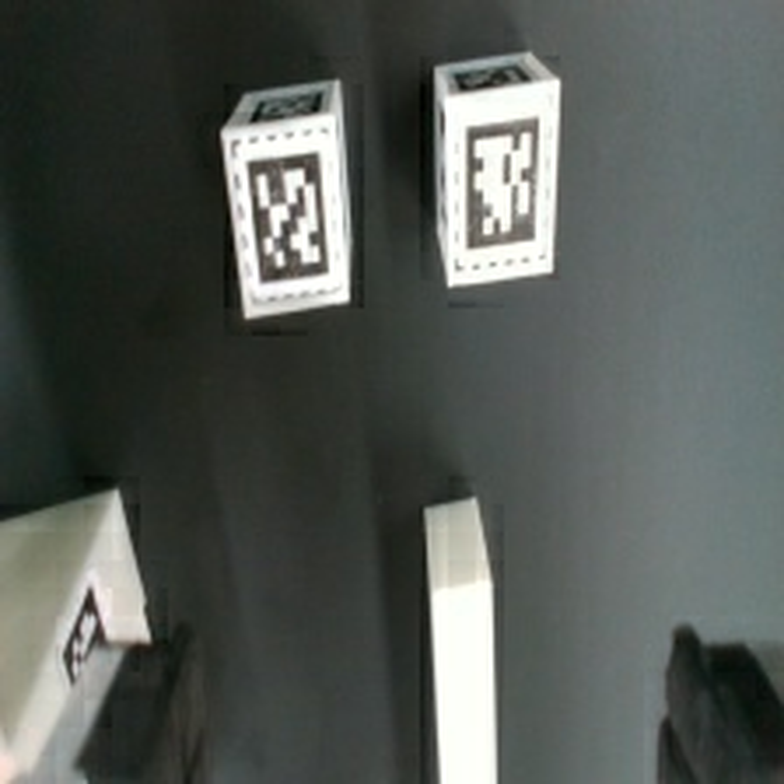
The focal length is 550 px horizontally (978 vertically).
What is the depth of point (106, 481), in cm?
20.7
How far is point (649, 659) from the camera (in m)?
0.24
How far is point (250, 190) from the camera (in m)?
0.15
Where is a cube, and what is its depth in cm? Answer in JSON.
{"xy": [495, 117], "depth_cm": 15.1}
